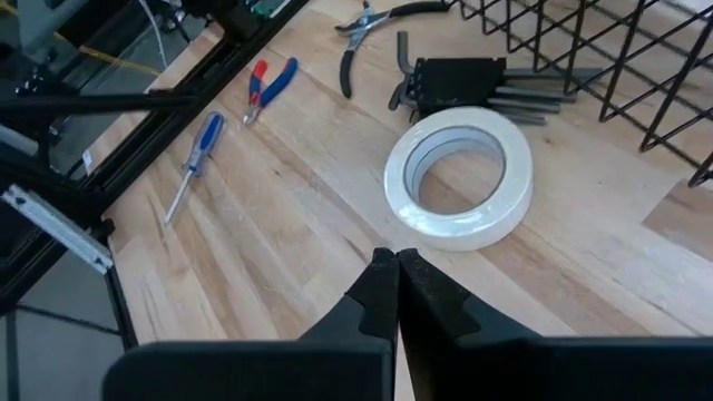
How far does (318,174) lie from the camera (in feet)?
1.286

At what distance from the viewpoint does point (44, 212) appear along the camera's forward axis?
1.501 feet

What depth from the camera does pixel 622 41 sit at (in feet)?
1.014

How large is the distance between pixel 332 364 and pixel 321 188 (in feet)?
1.149

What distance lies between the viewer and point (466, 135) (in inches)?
12.09

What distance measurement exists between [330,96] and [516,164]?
0.251 metres

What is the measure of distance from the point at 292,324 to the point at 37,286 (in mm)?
493

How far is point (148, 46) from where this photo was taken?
249.3 cm

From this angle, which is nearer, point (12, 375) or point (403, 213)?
point (403, 213)

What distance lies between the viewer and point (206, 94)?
0.537 meters

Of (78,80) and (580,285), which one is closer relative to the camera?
(580,285)

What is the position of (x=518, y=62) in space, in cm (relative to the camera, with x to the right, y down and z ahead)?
(15.0, -13.4, 34.6)

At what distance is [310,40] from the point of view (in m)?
0.504

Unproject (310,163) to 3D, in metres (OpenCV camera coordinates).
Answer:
(-0.059, -0.043, 0.403)

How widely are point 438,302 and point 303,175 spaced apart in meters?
0.343

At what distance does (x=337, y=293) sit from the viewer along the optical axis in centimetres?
32.3

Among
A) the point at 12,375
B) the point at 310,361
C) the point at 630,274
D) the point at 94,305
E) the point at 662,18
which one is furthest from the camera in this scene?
the point at 12,375
